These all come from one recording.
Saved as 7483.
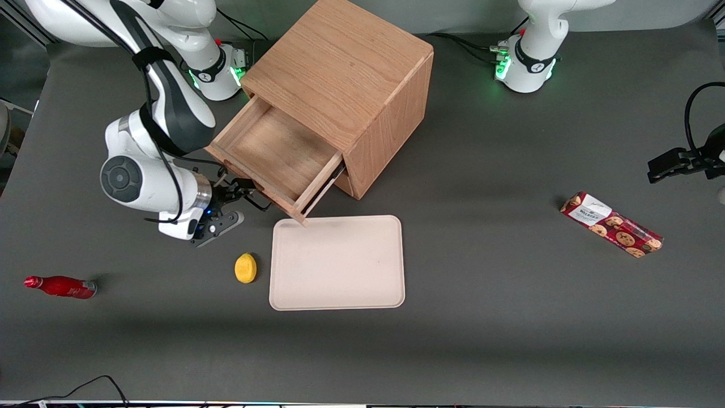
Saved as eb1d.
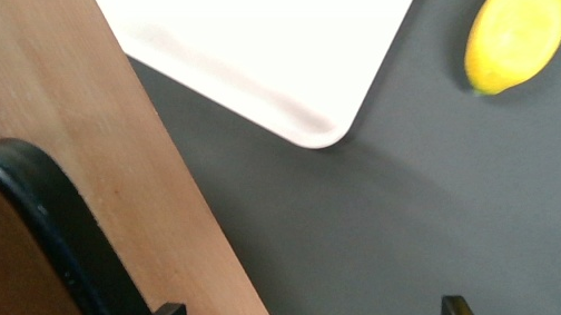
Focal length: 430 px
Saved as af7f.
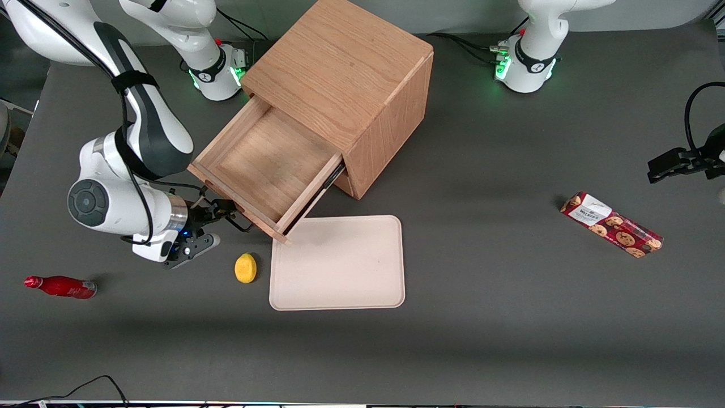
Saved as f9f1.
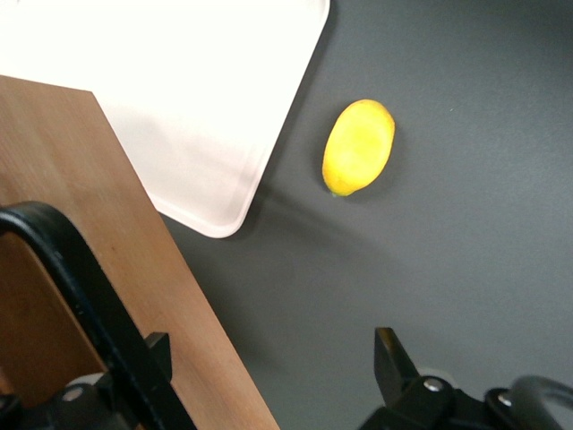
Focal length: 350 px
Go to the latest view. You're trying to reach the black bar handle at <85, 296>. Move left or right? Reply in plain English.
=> For the black bar handle at <85, 296>, it's left.
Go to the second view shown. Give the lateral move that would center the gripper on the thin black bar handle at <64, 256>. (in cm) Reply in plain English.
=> 5 cm to the left.
